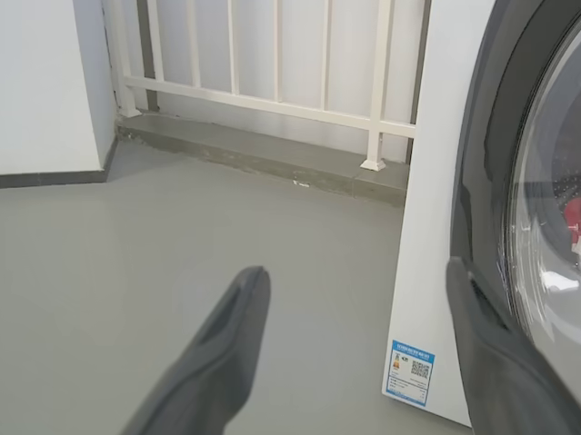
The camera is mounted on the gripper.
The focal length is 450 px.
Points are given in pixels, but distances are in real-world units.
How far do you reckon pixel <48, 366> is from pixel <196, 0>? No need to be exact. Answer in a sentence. The straight-line distance between pixel <48, 366> and pixel <196, 0> is 1.1 m.
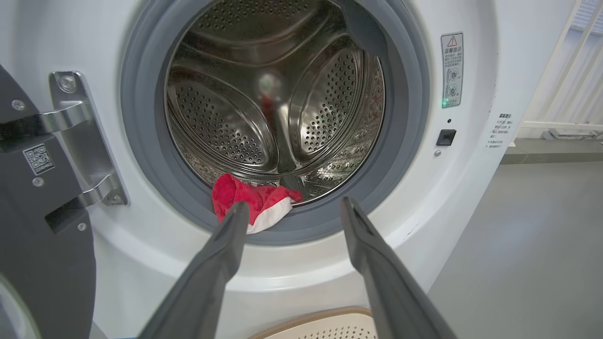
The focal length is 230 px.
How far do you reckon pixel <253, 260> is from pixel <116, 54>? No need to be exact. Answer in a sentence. The straight-line distance between pixel <253, 260> and pixel <116, 54> is 0.3 m.
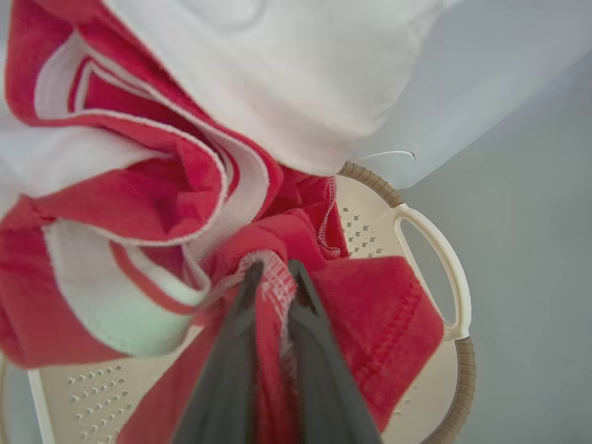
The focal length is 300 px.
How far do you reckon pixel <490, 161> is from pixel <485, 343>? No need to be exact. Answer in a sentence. The straight-line distance between pixel <490, 161> and pixel <485, 343> is 0.3 m.
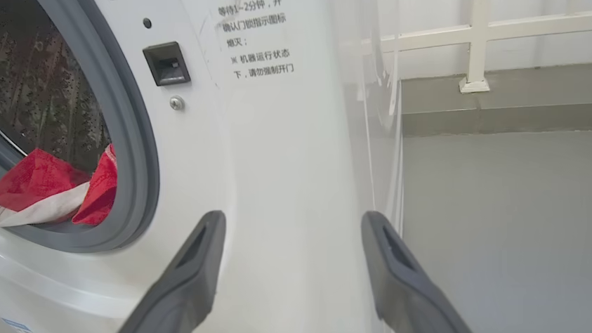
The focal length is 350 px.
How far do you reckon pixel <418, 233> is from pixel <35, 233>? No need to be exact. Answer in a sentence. The straight-line distance between pixel <418, 233> and pixel <35, 233> is 0.6 m.
